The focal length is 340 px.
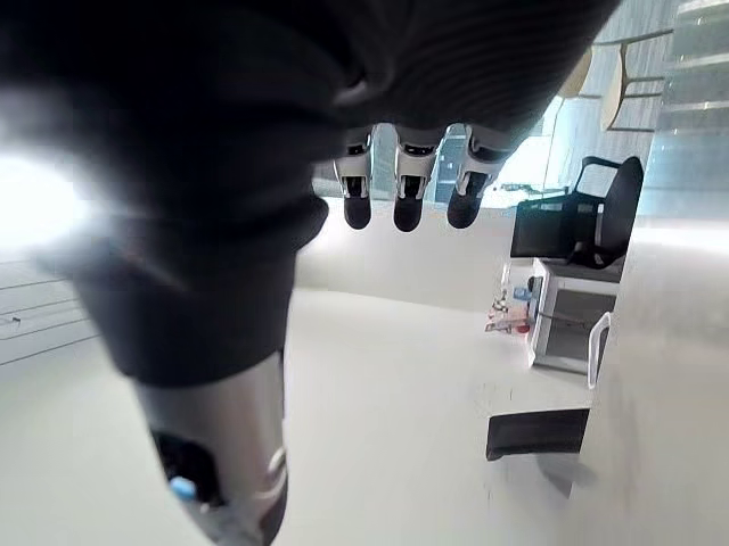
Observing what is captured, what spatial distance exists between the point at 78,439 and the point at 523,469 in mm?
1212

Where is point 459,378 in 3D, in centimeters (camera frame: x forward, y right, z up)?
(134.0, 40.8, -35.8)

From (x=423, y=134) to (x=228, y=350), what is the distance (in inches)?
3.64

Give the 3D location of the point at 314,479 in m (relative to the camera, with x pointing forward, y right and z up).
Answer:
(0.893, -0.102, -0.500)

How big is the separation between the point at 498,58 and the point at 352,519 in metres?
0.936

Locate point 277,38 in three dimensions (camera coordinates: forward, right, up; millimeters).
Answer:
(44, -10, 32)

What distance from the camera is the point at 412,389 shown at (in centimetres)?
125.8

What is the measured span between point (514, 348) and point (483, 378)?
0.348m

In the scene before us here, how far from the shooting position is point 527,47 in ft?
0.202

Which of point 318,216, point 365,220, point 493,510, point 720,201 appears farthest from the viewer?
point 493,510

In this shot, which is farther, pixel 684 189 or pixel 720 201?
pixel 684 189

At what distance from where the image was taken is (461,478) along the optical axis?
0.912 metres

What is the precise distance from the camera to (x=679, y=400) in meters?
0.291

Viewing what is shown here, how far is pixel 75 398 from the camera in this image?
1.060 meters

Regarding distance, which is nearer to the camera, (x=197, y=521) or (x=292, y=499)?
(x=197, y=521)

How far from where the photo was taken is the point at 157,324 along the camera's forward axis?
5.6 centimetres

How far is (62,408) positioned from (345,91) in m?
1.347

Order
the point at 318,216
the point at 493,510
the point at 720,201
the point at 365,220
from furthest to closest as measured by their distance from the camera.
the point at 493,510, the point at 720,201, the point at 365,220, the point at 318,216

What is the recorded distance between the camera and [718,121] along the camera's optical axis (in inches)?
11.28

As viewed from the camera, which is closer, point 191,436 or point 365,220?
point 191,436

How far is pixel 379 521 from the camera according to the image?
792mm

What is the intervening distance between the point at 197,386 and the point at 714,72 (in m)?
0.482

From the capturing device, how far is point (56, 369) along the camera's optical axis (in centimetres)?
117.0
